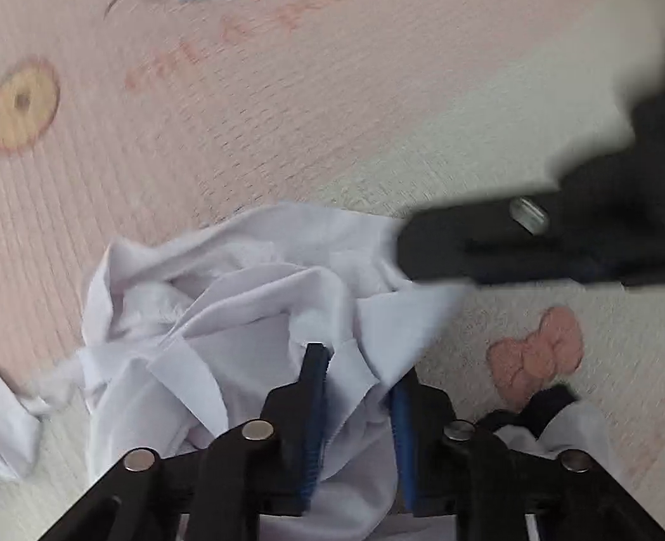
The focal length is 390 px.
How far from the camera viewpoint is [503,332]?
0.576ft

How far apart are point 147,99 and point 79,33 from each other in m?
0.09

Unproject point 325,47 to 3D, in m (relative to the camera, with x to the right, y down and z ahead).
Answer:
(-0.007, -0.155, 0.240)

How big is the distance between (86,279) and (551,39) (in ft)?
1.25

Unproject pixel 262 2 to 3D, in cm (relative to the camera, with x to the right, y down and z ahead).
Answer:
(-5.8, -20.7, 24.9)

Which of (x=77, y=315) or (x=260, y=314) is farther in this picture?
(x=77, y=315)

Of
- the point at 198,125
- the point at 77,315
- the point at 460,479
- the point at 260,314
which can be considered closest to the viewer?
the point at 460,479

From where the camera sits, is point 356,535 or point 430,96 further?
point 430,96

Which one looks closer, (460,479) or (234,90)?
(460,479)

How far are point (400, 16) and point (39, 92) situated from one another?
28.3 centimetres

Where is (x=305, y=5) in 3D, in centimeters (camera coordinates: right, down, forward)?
(-2.5, -20.7, 25.4)

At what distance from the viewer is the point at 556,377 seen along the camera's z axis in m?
0.17

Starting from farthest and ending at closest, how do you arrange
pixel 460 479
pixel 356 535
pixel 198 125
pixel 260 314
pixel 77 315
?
1. pixel 198 125
2. pixel 77 315
3. pixel 260 314
4. pixel 356 535
5. pixel 460 479

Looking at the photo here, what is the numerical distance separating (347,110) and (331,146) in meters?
0.03

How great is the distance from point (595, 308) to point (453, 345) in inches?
3.42

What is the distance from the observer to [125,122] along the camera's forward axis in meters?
0.22

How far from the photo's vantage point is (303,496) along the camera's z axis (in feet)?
0.23

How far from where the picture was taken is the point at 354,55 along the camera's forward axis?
0.24 meters

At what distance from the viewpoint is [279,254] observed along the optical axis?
0.16 m

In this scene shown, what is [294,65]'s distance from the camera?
23.5 cm

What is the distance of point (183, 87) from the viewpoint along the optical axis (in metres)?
0.23

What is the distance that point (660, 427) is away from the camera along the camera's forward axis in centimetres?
15.0

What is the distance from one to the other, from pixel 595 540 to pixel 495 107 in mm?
241
